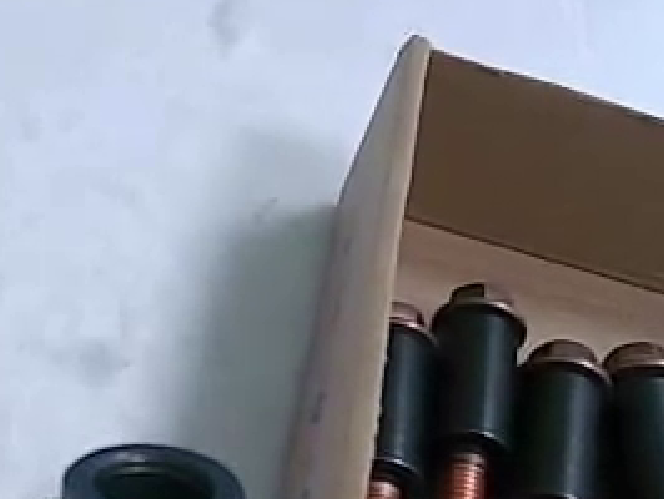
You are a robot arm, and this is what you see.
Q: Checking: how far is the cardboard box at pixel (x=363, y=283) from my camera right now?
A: That's 21 centimeters.
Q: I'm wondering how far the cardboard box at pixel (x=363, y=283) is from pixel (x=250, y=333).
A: I get 5 centimeters.
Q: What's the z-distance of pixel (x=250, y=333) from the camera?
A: I'd estimate 25 centimeters.
